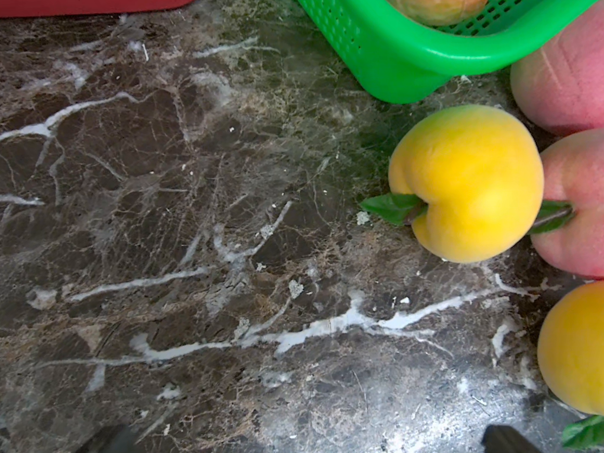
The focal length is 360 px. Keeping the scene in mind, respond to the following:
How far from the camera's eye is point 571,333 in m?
0.193

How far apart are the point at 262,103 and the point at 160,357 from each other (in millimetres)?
168

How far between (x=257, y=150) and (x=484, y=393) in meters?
0.208

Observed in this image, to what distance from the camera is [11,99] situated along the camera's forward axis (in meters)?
0.243

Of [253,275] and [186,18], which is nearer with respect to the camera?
[253,275]

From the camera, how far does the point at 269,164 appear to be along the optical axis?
9.75 inches

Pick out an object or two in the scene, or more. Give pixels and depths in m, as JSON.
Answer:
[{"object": "basket", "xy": [437, 65], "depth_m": 0.164}]

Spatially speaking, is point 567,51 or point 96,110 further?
point 96,110

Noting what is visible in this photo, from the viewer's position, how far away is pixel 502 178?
18.0 centimetres

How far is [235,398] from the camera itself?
21.5cm

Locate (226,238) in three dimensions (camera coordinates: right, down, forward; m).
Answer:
(-0.048, 0.008, 0.234)

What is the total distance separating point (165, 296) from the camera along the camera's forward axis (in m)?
0.224

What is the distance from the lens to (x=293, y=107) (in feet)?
0.845

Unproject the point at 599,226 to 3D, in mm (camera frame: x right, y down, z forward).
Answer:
(159, 0, 192)

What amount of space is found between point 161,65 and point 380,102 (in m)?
0.155

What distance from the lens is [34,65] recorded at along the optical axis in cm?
24.9

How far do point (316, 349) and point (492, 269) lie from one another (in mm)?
129

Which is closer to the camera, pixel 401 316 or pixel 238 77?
pixel 401 316
